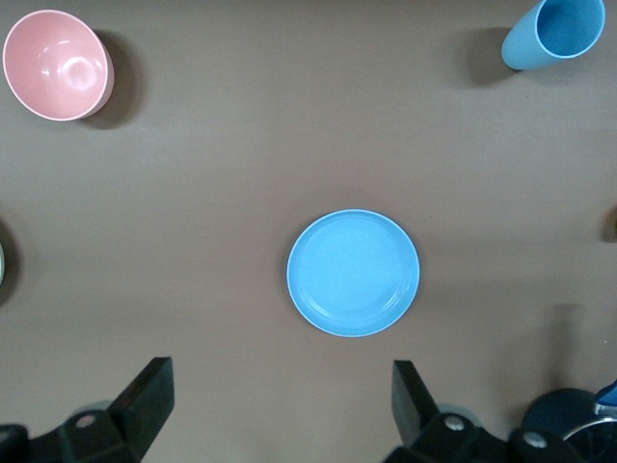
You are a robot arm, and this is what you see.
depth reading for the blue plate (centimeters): 57.5
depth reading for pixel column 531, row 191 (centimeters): 55.3
